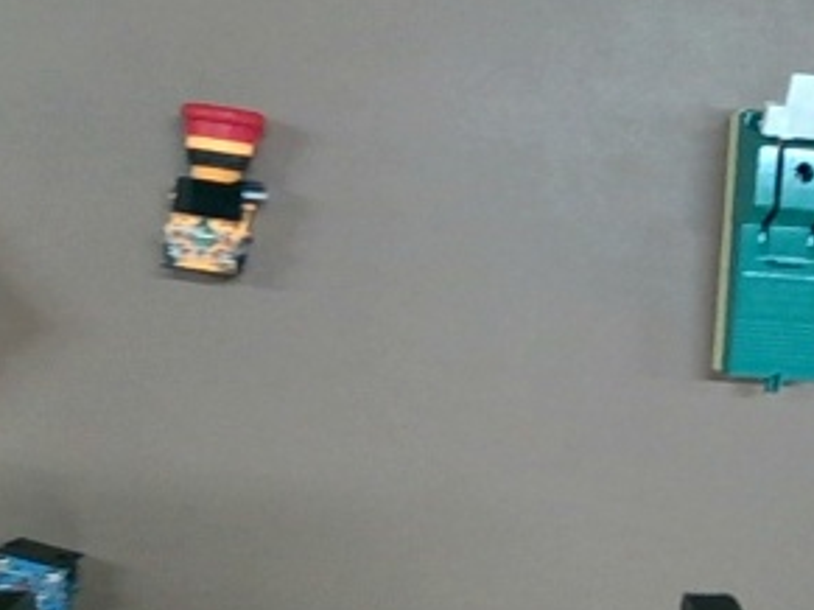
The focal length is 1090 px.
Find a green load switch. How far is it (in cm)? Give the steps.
Pixel: (787, 149)
Opposite edges: (774, 390), (797, 75)
Size in pixels = sqrt((797 - 774)^2 + (390 - 75)^2) = 316 px
Actual size ≈ 13.9 cm
Depth = focal length * actual size / size in pixels = 1090 * 13.9 / 316 = 47.9 cm
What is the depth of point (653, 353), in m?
0.51
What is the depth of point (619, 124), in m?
0.51
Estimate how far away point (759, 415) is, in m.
0.51
